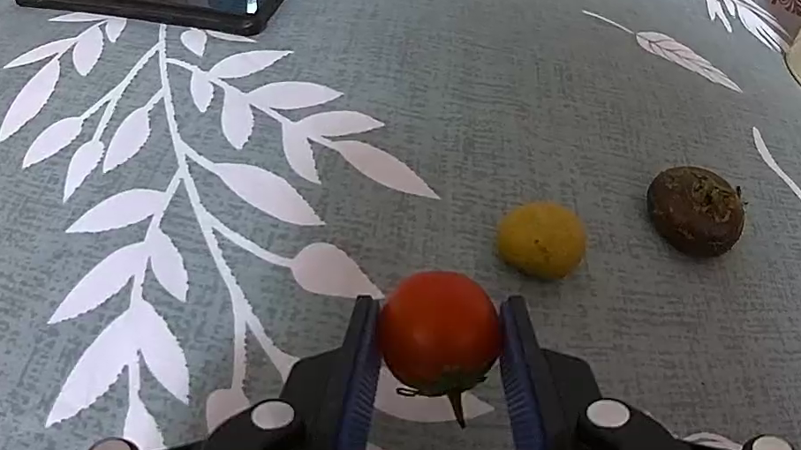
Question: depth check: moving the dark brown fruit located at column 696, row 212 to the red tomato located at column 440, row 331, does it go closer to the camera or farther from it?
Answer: closer

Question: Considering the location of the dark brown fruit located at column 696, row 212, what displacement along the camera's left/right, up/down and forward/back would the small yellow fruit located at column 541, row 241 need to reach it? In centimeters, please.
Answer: right: 6.6 cm; up: 0.7 cm; forward: 2.4 cm

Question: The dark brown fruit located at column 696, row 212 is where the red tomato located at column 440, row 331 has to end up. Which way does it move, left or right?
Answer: right

